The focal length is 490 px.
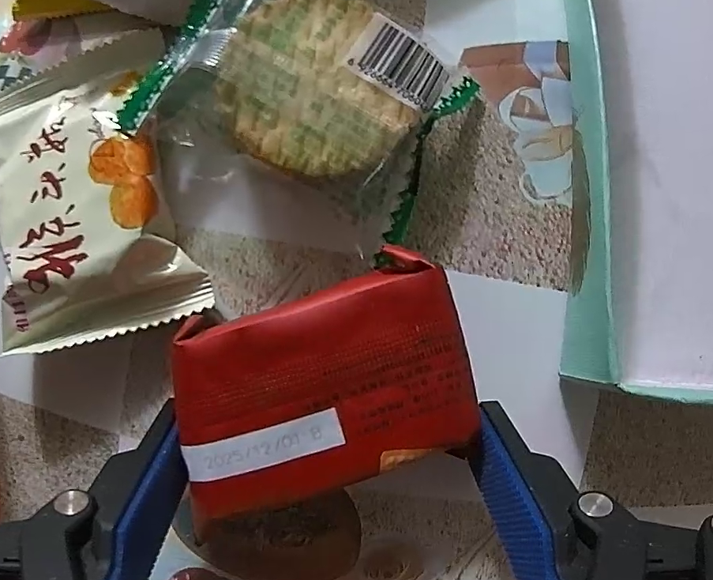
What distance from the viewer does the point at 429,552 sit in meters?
0.122

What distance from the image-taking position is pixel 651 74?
0.133m

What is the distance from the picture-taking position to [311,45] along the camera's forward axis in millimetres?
107

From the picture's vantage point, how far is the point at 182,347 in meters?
0.097

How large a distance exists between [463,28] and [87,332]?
0.143m

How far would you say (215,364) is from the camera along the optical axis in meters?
0.096

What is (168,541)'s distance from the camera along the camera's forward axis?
0.119 meters

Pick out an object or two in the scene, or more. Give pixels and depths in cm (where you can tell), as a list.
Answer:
- red foil-wrapped block (326, 385): 9.8 cm
- shallow mint-green box (586, 163): 11.2 cm
- clear green-edged round cracker packet (309, 92)

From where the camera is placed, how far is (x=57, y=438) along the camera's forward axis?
121 mm

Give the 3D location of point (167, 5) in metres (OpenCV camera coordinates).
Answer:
(-0.053, -0.082, 0.114)

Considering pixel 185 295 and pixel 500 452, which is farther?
pixel 185 295

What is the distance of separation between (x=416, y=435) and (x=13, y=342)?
0.109 m

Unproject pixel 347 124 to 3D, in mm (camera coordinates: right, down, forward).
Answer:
(-2, -39, 110)

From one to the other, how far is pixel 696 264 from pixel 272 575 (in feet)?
0.525

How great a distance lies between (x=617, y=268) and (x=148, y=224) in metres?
0.129

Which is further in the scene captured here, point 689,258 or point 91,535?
point 689,258

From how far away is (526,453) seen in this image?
0.299ft

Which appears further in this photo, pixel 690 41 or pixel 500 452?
pixel 690 41
